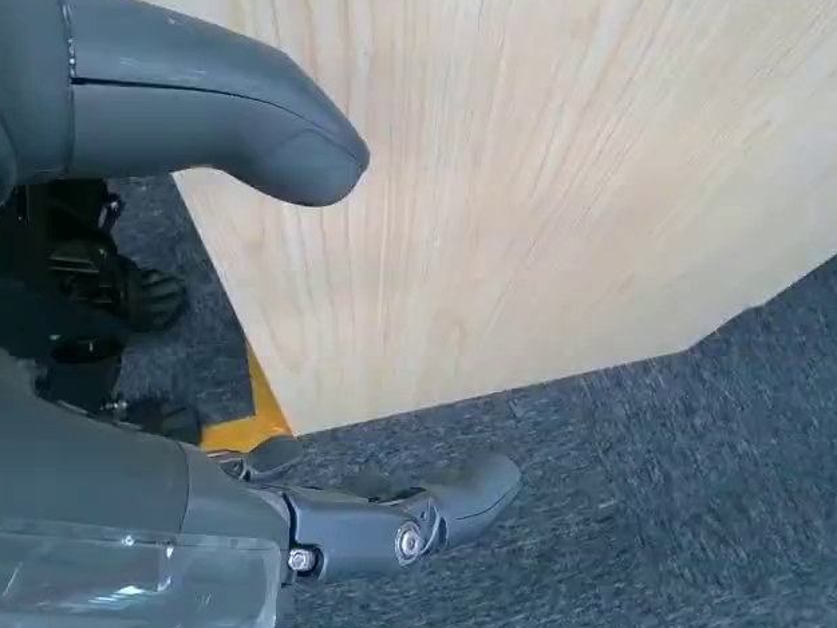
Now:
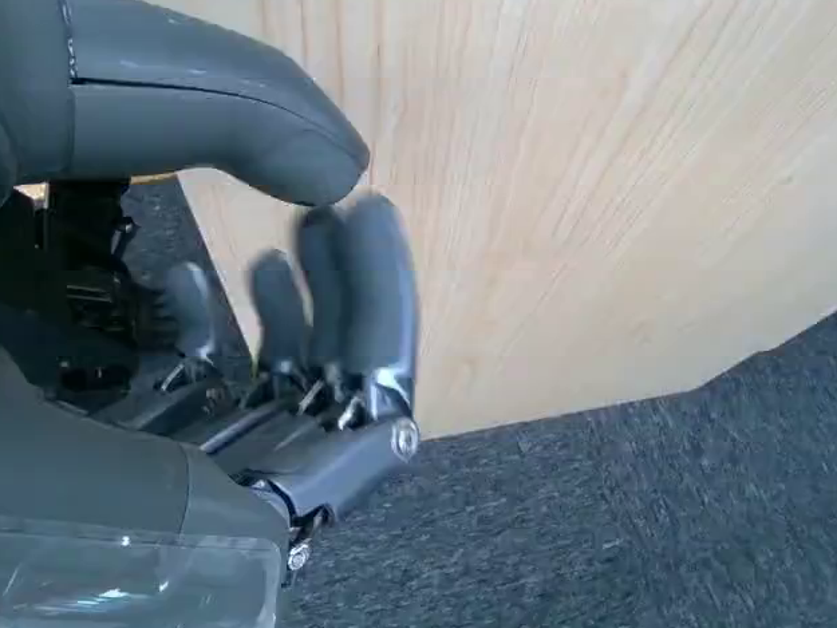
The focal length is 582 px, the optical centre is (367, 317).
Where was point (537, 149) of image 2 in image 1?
[511, 99]
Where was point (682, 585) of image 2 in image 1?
[676, 541]
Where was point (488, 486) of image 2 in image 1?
[483, 452]
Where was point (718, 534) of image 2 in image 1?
[711, 491]
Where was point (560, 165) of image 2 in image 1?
[535, 115]
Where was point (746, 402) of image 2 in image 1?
[737, 361]
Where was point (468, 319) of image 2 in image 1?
[453, 281]
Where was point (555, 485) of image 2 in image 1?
[549, 449]
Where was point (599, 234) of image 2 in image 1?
[579, 189]
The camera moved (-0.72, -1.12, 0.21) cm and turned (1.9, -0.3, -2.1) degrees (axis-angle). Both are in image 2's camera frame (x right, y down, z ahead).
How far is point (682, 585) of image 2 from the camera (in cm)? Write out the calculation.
Same point in image 1: (676, 541)
Lens distortion: small
Without the rotation = (676, 541) rotated by (-1.9, 0.3, 2.1) degrees = (675, 576)
Disparity in y = 576 - 585 = -9 px, too small to triangulate
Estimated depth ~ 67.6 cm
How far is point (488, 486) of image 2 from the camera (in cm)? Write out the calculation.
Same point in image 1: (483, 452)
Lens distortion: small
Without the rotation = (483, 452) rotated by (-1.9, 0.3, 2.1) degrees = (482, 477)
Disparity in y = 477 - 486 = -9 px, too small to triangulate
Estimated depth ~ 72.5 cm
